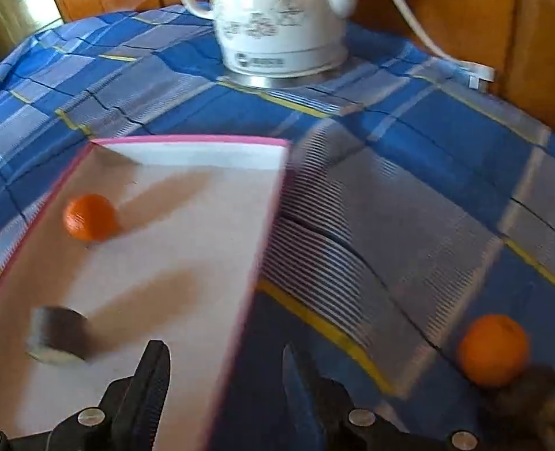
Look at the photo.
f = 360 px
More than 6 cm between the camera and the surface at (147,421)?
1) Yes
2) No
1) Yes

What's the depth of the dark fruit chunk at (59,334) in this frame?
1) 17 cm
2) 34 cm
1) 17 cm

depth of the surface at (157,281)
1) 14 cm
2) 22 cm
2) 22 cm

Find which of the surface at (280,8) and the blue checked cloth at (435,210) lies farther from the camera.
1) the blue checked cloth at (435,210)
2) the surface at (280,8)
2) the surface at (280,8)

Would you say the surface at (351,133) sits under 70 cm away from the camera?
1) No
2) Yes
2) Yes

